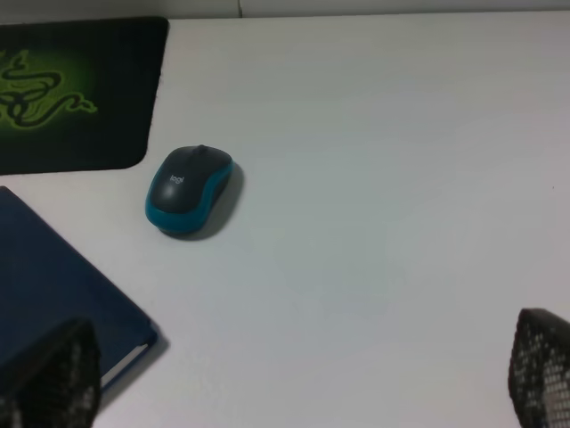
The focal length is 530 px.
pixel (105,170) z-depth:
49.2 centimetres
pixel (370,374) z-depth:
36.7 centimetres
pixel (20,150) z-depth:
50.4 centimetres
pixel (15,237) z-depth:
44.4 centimetres
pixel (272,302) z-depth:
40.4 centimetres
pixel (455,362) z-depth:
36.8 centimetres
